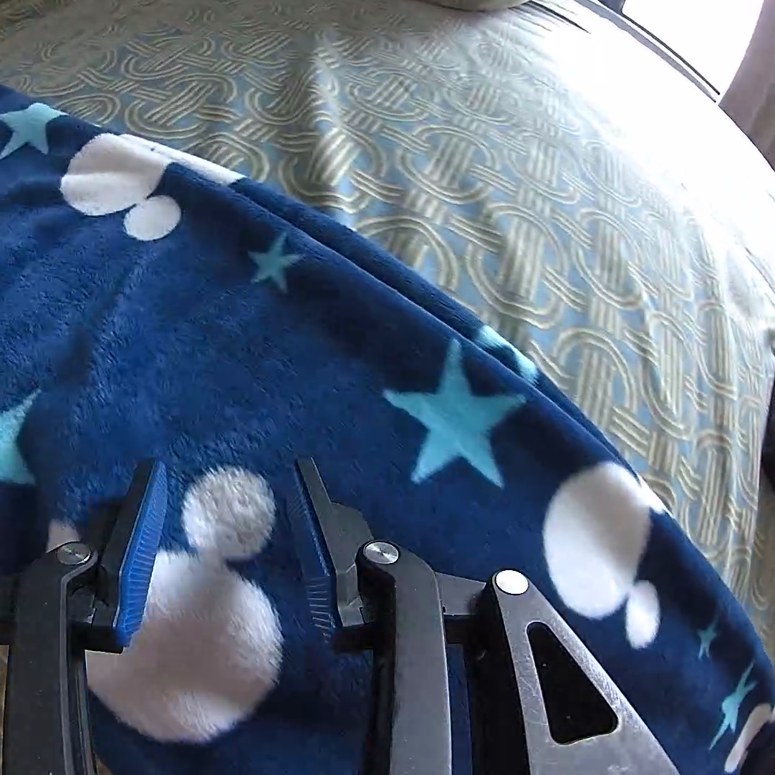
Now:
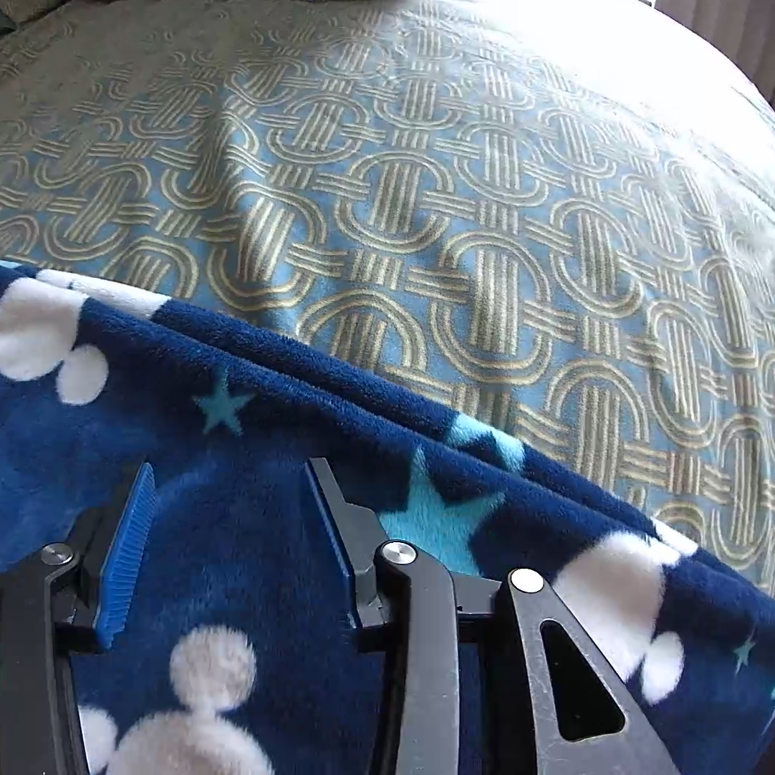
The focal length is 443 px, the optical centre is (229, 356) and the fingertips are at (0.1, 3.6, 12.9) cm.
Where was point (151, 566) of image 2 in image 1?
[179, 398]
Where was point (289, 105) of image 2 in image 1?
[370, 69]
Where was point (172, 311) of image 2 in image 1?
[247, 185]
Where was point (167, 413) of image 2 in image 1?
[222, 262]
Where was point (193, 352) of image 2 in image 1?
[259, 216]
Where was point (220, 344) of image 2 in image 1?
[286, 216]
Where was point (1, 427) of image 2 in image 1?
[60, 248]
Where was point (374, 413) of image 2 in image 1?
[414, 302]
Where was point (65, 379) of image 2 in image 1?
[135, 218]
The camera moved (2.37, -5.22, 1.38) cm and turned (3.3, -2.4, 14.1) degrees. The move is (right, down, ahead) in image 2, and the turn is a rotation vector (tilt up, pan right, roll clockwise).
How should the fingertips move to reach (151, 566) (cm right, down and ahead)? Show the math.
Same point in image 1: (179, 398)
Lens distortion: too large to triangulate
Depth ≈ 14.1 cm
Right of the camera ≈ -2.7 cm
Down from the camera ≈ 7.4 cm
From the fingertips = (right, down, depth) − fingertips = (-2.7, 7.4, 14.1) − (0.1, 3.6, 12.9) = (-2.8, 3.8, 1.2) cm
Is that point where the fingertips would close? no
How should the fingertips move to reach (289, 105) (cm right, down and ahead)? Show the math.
Same point in image 1: (370, 69)
Lens distortion: too large to triangulate
Depth ≈ 27.5 cm
Right of the camera ≈ 4.2 cm
Down from the camera ≈ -17.8 cm
From the fingertips = (right, down, depth) − fingertips = (4.2, -17.8, 27.5) − (0.1, 3.6, 12.9) = (4.1, -21.4, 14.6) cm
Is that point where the fingertips would close? no
